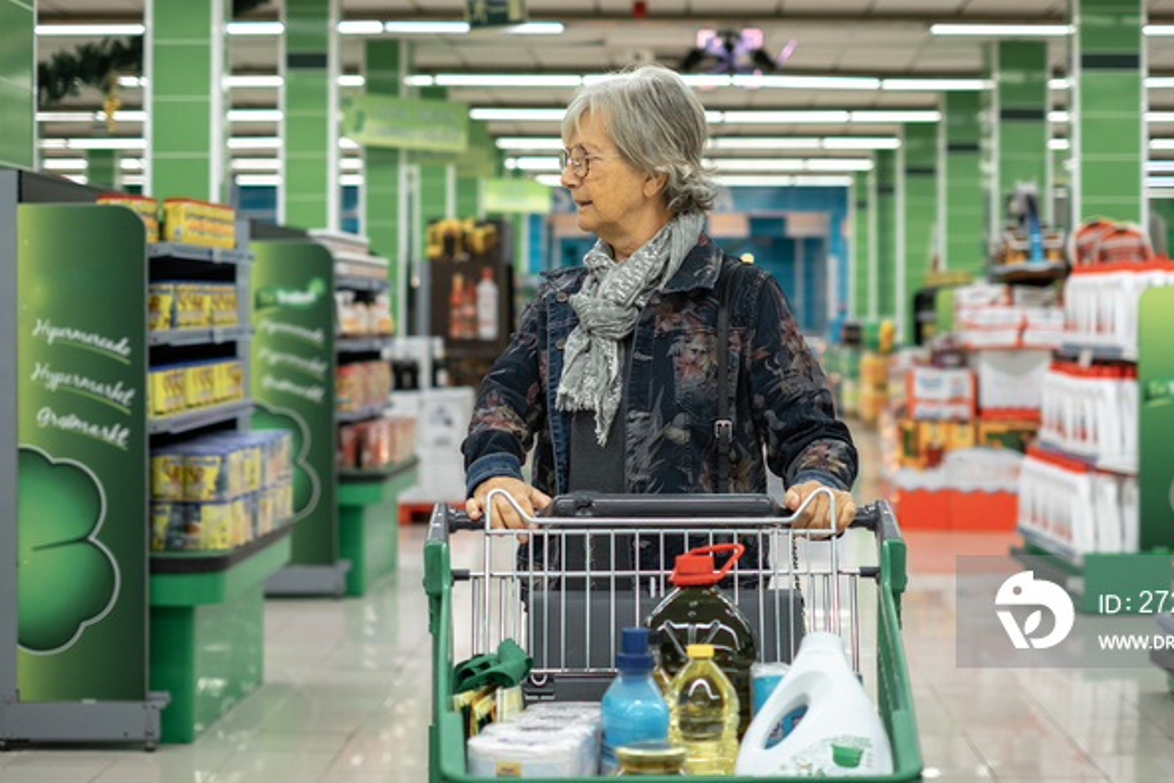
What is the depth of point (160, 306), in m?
5.52
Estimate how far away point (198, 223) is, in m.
5.84
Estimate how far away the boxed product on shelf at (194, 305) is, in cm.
580.1
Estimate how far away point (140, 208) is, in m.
5.61
